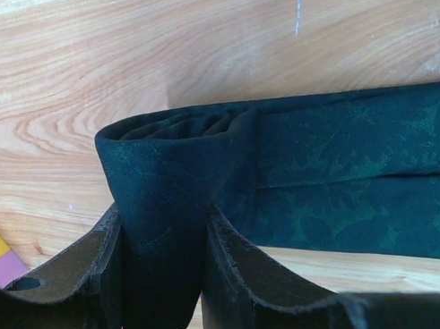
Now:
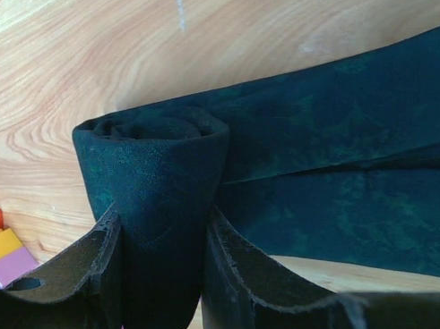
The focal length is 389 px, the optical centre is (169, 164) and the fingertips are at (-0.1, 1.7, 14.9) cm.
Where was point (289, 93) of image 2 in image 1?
[419, 100]
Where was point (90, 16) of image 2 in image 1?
[180, 4]
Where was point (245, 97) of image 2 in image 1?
[362, 101]
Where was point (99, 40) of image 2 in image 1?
[185, 30]
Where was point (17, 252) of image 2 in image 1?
[5, 257]
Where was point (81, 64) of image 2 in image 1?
[154, 53]
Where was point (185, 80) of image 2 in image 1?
[288, 83]
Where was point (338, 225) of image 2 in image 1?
[432, 223]
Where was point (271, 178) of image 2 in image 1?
[371, 178]
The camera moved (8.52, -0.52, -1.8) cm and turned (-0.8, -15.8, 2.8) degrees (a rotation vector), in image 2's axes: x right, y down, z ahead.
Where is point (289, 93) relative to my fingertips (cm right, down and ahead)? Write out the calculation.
Match in image 1: (419, 100)
Lens distortion: small
With the camera's turn undone = (419, 100) rotated by (0.8, 15.8, -2.8) degrees = (605, 58)
Disparity in x = 605 - 289 = 316 px
Pixels from centre = 605 - 169 = 436 px
Depth = (focal length * move right - pixels from centre * move ahead) / disparity = (389 * 8.52 - 436 * (-1.8)) / 316 = (3314.28 - (-784.8)) / 316 = 4099.08 / 316 = 13.0 cm
Right of the camera = (x - centre x) * depth / focal length = (289 - 169) * 13.0 / 389 = 4.0 cm
Down from the camera = (y - centre y) * depth / focal length = (93 - 164) * 13.0 / 389 = -2.4 cm
Offset = (right, down, depth) - fingertips = (4.0, -2.4, 13.0) - (-0.1, 1.7, 14.9) = (4.1, -4.1, -1.9) cm
Is that point where the fingertips would close? no
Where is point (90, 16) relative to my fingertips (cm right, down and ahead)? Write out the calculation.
Match in image 1: (180, 4)
Lens distortion: small
With the camera's turn undone = (180, 4) rotated by (0.8, 15.8, -2.8) degrees = (283, -13)
Disparity in x = 283 - 90 = 193 px
Pixels from centre = 283 - 169 = 114 px
Depth = (focal length * move right - pixels from centre * move ahead) / disparity = (389 * 8.52 - 114 * (-1.8)) / 193 = (3314.28 - (-205.2)) / 193 = 3519.48 / 193 = 18.2 cm
Right of the camera = (x - centre x) * depth / focal length = (90 - 169) * 18.2 / 389 = -3.7 cm
Down from the camera = (y - centre y) * depth / focal length = (16 - 164) * 18.2 / 389 = -6.9 cm
Offset = (right, down, depth) - fingertips = (-3.7, -6.9, 18.2) - (-0.1, 1.7, 14.9) = (-3.6, -8.6, 3.3) cm
Is that point where the fingertips would close? no
